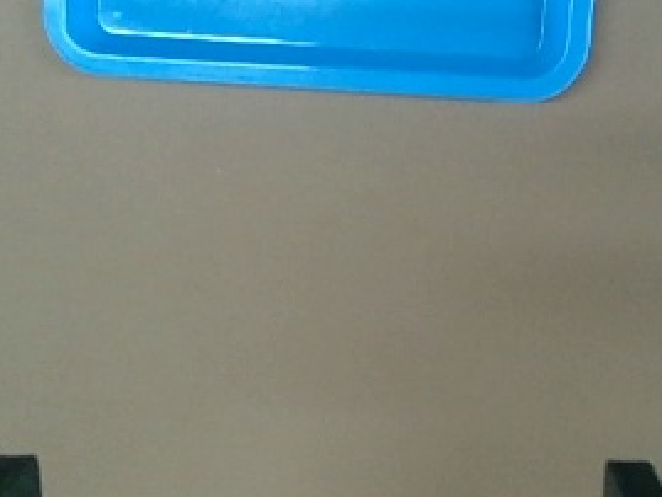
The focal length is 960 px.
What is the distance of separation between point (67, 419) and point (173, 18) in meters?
0.285

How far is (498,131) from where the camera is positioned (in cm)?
60.4

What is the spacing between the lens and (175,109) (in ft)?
2.026

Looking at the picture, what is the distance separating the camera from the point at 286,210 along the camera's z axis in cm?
62.8

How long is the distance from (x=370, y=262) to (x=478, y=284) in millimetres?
73

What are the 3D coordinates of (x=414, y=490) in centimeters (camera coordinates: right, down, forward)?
(5.8, 16.4, 67.1)

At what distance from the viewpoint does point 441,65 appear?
58.0cm

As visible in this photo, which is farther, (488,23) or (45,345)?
(45,345)

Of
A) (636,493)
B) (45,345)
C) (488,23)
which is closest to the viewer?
(636,493)

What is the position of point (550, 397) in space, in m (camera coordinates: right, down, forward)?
(0.148, 0.099, 0.646)

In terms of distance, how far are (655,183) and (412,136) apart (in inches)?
6.30

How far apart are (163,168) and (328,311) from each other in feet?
0.471

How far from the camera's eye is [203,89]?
2.010ft

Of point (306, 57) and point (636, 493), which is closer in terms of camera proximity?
point (636, 493)

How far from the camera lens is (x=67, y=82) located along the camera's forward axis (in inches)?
24.37

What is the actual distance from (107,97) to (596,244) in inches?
13.08

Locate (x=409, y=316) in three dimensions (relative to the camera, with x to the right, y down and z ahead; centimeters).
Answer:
(5.3, 4.4, 63.9)

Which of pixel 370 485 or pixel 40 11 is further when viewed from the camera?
pixel 370 485

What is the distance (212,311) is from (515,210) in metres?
0.212

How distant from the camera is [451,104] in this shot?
0.601 metres

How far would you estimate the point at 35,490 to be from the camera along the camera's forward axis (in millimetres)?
158

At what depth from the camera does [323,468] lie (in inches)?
26.45

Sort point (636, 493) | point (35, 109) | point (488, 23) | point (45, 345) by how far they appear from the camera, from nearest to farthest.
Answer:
point (636, 493) → point (488, 23) → point (35, 109) → point (45, 345)
